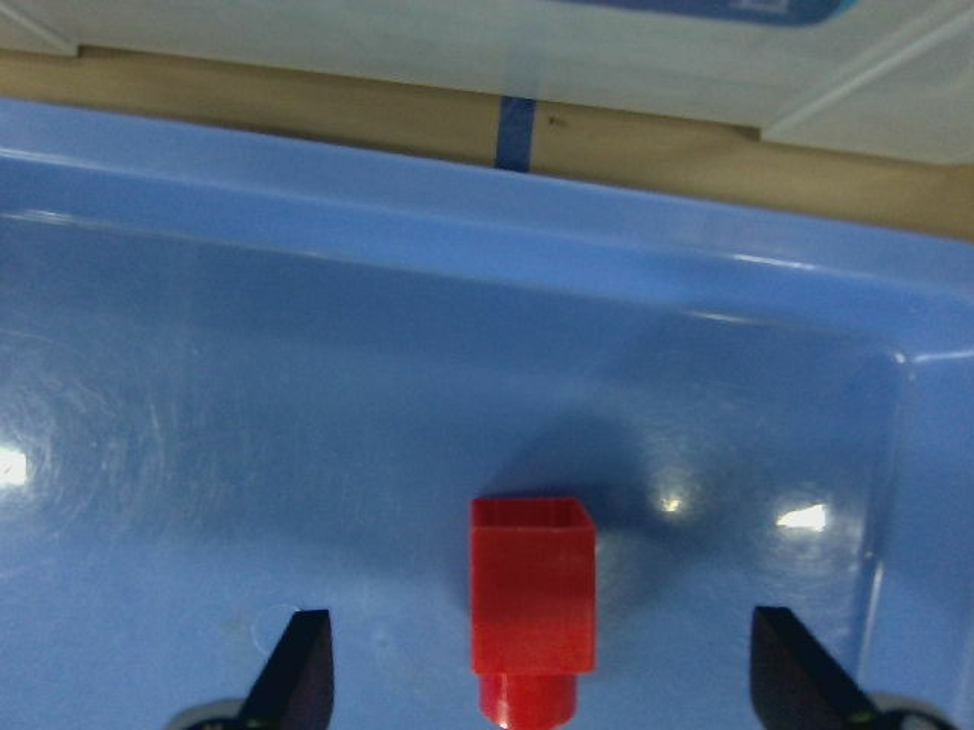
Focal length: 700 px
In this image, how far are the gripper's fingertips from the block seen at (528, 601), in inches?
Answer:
0.5 inches away.
